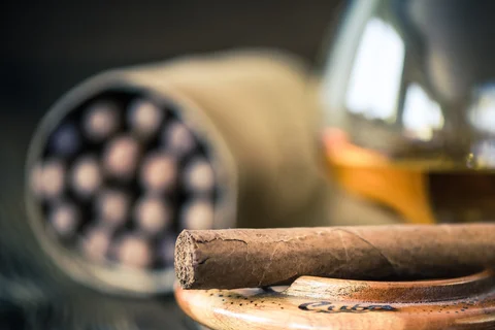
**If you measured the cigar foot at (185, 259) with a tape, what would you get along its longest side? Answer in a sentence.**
It comes to about 16 mm.

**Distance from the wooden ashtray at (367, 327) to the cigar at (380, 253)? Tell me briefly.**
~38 mm

